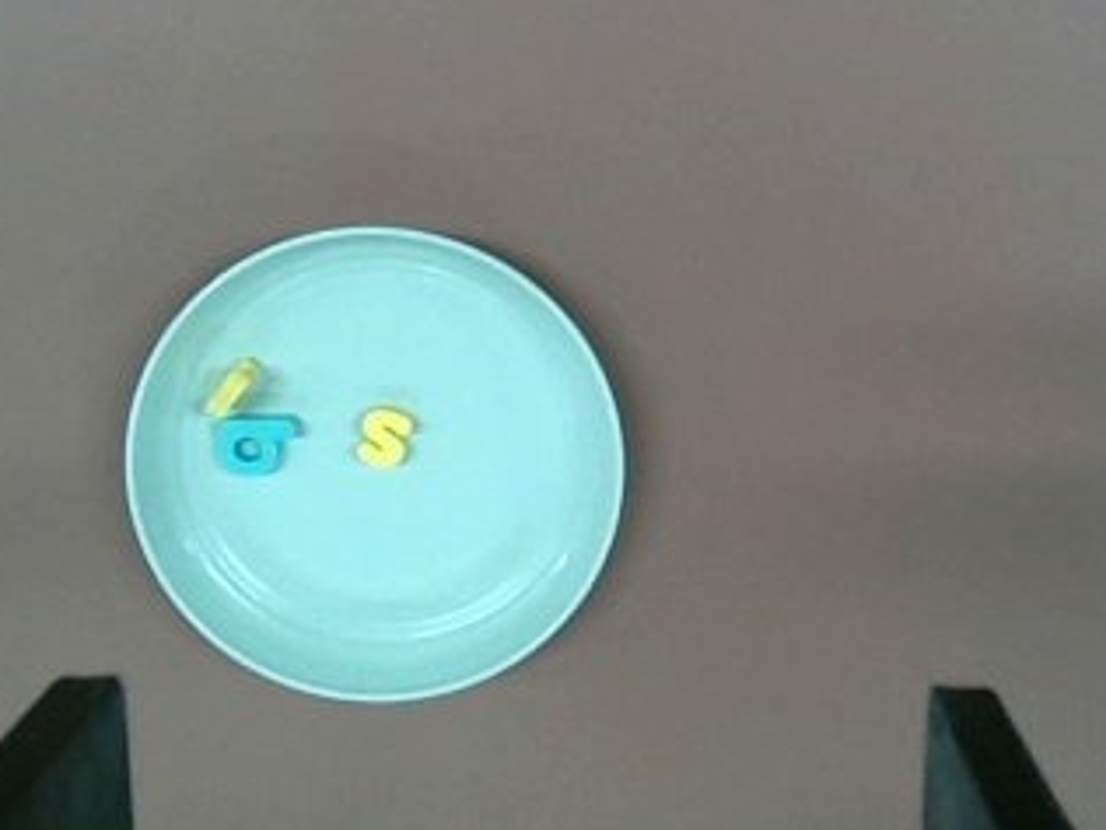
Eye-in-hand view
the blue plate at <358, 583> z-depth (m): 0.57
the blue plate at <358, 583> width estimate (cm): 20
